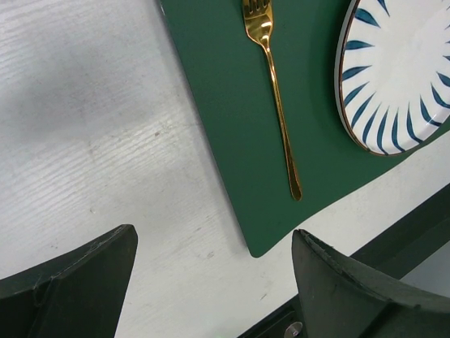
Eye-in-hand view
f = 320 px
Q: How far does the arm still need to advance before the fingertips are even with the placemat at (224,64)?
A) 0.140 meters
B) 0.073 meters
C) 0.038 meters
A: A) 0.140 meters
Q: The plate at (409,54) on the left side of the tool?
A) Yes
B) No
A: B) No
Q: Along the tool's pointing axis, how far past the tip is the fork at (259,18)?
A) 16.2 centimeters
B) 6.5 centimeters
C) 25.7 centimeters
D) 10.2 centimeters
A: A) 16.2 centimeters
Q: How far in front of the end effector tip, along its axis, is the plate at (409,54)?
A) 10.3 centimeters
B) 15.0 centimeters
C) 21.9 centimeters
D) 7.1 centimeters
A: C) 21.9 centimeters
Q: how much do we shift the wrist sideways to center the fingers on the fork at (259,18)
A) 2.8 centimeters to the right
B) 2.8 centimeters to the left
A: A) 2.8 centimeters to the right
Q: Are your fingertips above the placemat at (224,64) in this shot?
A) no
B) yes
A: A) no
